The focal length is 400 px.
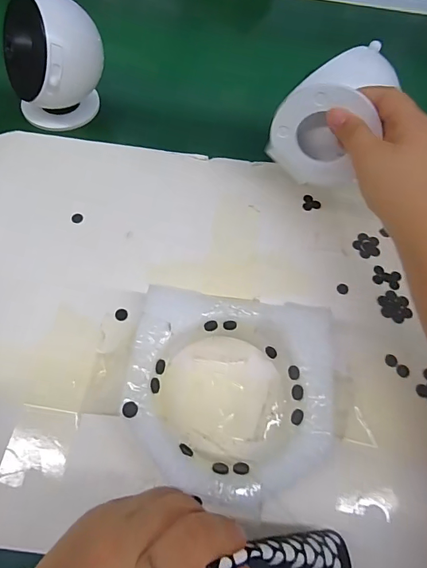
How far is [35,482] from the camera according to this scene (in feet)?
0.950

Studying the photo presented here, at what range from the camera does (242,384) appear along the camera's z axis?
33.0 cm

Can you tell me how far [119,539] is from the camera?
0.618 ft

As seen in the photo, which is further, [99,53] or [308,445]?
[99,53]

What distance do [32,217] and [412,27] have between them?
90.4cm

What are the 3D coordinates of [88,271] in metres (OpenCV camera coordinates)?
(-0.113, -0.013, 0.359)

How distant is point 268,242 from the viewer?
0.386 meters

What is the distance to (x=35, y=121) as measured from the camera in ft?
1.371

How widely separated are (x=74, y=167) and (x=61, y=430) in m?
0.247

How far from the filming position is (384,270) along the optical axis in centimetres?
38.9

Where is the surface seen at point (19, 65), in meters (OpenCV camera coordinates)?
(-0.191, -0.216, 0.363)

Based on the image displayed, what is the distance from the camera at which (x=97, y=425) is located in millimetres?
304

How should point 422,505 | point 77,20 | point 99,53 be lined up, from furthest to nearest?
point 99,53 > point 77,20 > point 422,505

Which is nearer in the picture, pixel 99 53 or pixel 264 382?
pixel 264 382

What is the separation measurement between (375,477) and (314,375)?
8.8 centimetres

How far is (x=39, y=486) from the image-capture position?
0.289 metres

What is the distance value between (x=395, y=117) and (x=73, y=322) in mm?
295

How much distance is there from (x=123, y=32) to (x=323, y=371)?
1129 mm

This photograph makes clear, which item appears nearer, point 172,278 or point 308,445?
point 308,445

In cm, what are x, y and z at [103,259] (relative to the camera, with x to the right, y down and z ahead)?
(-10.2, -2.4, 36.4)

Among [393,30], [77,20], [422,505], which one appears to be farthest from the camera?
[393,30]

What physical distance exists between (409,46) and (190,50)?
56.4 cm

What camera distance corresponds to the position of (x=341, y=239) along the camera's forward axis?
1.296 feet
